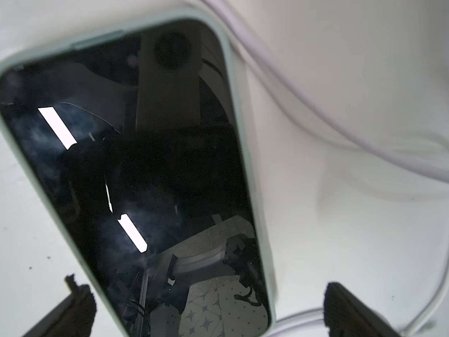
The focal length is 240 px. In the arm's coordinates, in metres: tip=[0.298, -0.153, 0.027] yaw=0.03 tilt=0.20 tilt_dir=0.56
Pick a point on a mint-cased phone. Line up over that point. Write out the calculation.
Mint-cased phone: pixel (131, 182)
Going straight down, the gripper lands at: (205, 264)
Gap right in the picture ≈ -0.029 m
Gap up in the picture ≈ 0.041 m
Picture right, in the arm's axes = (cos(yaw), sin(yaw)) = (cos(0.03), sin(0.03)) = (1.000, 0.030)
Picture up, in the arm's axes = (-sin(yaw), cos(yaw)) = (-0.030, 1.000)
Move = gap right * picture right + gap up * picture up = -0.029 * (1.000, 0.030) + 0.041 * (-0.030, 1.000) = (-0.030, 0.040) m
New position = tip + move = (0.298, -0.153) + (-0.030, 0.040) = (0.268, -0.113) m
Distance to move = sqrt((-0.030)^2 + 0.040^2) = 0.050 m
Lined up to begin with (within 0.02 m)? 0.050 >= 0.02, so no
